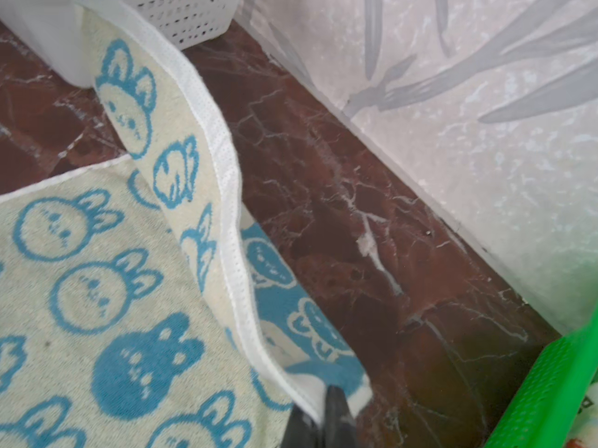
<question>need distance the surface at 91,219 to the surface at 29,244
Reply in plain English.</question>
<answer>~4.0 centimeters</answer>
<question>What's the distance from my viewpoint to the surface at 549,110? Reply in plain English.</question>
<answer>That's 27.0 centimeters.</answer>
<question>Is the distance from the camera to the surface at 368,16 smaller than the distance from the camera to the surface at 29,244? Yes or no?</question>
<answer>No</answer>
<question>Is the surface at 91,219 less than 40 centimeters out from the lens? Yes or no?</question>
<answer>Yes</answer>
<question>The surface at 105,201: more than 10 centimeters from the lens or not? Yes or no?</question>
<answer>Yes</answer>
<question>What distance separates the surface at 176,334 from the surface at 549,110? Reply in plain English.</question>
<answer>~35.9 centimeters</answer>
